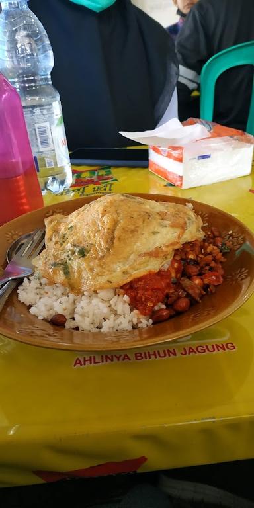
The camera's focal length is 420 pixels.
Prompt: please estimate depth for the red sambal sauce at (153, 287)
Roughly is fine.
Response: 35 centimetres.

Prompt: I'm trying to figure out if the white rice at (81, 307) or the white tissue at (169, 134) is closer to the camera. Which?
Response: The white rice.

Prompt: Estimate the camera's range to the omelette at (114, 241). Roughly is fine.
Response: 36 centimetres.

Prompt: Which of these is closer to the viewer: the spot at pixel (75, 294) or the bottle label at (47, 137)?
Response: The spot at pixel (75, 294).

